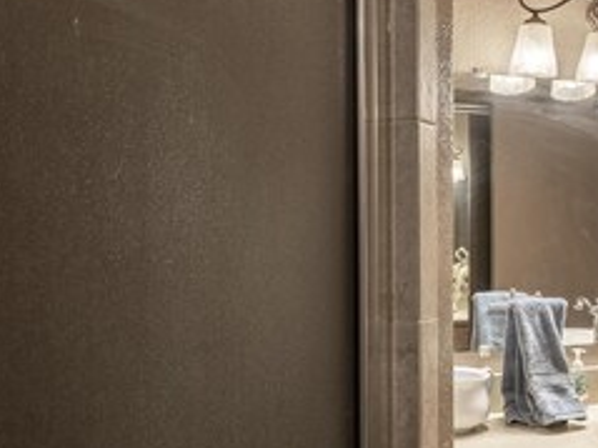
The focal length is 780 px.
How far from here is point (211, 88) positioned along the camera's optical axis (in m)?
0.90

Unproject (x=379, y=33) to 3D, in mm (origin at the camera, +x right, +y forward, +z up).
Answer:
(120, 1123, 270)

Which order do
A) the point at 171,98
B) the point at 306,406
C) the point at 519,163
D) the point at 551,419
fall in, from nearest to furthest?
the point at 171,98
the point at 306,406
the point at 551,419
the point at 519,163

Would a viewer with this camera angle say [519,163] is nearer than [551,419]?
No

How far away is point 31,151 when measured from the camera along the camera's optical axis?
2.41 ft

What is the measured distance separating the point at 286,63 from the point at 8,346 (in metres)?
0.47

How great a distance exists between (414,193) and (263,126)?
0.85 feet

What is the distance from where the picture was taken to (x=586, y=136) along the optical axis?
7.09ft

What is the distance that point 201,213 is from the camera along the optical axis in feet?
2.92

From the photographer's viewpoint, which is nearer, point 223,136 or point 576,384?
point 223,136

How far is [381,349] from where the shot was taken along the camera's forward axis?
1112mm

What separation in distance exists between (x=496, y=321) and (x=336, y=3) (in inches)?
48.4

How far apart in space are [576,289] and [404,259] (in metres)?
1.22

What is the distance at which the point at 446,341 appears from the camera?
120cm

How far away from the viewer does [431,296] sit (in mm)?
1132

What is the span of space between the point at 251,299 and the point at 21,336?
0.28m

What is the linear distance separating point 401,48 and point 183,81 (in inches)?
15.1

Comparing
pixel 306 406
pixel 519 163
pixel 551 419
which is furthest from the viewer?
pixel 519 163

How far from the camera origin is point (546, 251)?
2.12m

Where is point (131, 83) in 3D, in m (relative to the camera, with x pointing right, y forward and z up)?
(-0.15, 0.82, 0.13)

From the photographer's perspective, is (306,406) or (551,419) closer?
(306,406)

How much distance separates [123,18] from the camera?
81 centimetres

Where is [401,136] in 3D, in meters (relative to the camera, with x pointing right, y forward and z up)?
(0.15, 1.12, 0.13)
